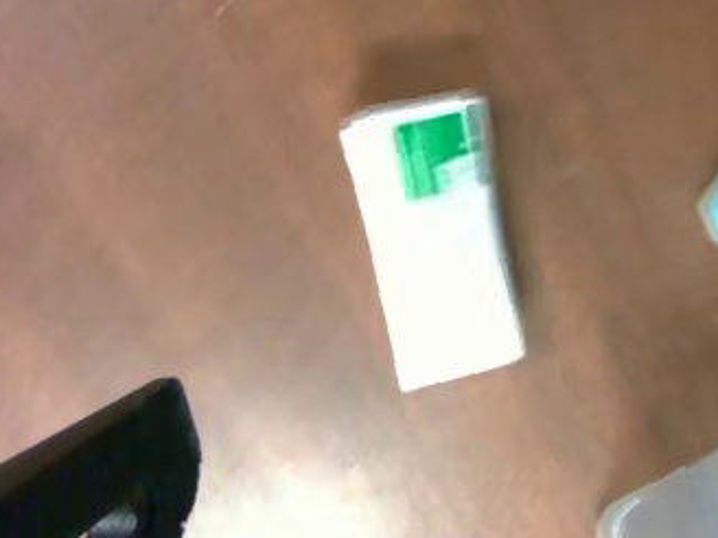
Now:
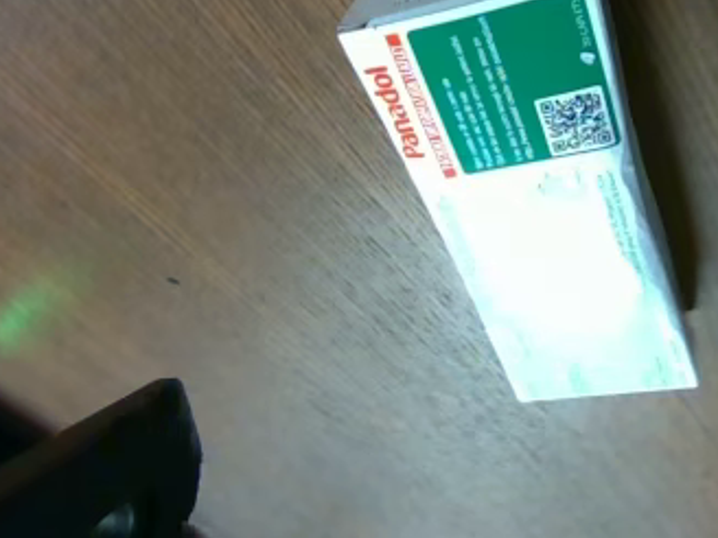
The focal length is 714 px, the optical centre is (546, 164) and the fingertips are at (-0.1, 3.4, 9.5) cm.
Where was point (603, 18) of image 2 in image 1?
[486, 121]
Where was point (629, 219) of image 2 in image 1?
[488, 238]
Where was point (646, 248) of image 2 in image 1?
[498, 259]
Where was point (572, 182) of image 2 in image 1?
[460, 209]
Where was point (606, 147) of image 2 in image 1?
[481, 186]
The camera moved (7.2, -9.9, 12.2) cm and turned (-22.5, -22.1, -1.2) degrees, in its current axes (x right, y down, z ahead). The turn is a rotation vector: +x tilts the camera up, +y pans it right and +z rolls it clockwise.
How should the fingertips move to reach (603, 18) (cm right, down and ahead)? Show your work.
Match in image 1: (486, 121)
Lens distortion: small
With the camera's turn undone = (486, 121) rotated by (22.5, 22.1, 1.2) degrees = (786, -195)
Parallax in y = -195 - 18 = -213 px
Pixels from centre = -195 - 164 = -359 px
Depth = (focal length × move down - pixels from centre × move ahead) / parallax = (714 × (-9.9) - (-359) × 12.2) / (-213) = (-7068.6 - (-4379.8)) / (-213) = -2688.8 / (-213) = 12.6 cm
Right of the camera = (x - centre x) × depth / focal length = (603 - 546) × 12.6 / 714 = 1.0 cm
Down from the camera = (y - centre y) × depth / focal length = (18 - 164) × 12.6 / 714 = -2.6 cm
From the fingertips = (right, down, depth) - fingertips = (1.0, -2.6, 12.6) - (-0.1, 3.4, 9.5) = (1.1, -6.0, 3.1) cm
Between the fingers? no
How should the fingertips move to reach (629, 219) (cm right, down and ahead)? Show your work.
Match in image 1: (488, 238)
Lens distortion: small
With the camera's turn undone = (488, 238) rotated by (22.5, 22.1, 1.2) degrees = (779, -54)
Parallax in y = -54 - 219 = -273 px
Pixels from centre = -54 - 164 = -218 px
Depth = (focal length × move down - pixels from centre × move ahead) / parallax = (714 × (-9.9) - (-218) × 12.2) / (-273) = (-7068.6 - (-2659.6)) / (-273) = -4409 / (-273) = 16.2 cm
Right of the camera = (x - centre x) × depth / focal length = (629 - 546) × 16.2 / 714 = 1.9 cm
Down from the camera = (y - centre y) × depth / focal length = (219 - 164) × 16.2 / 714 = 1.2 cm
From the fingertips = (right, down, depth) - fingertips = (1.9, 1.2, 16.2) - (-0.1, 3.4, 9.5) = (2.0, -2.2, 6.7) cm
Between the fingers? no
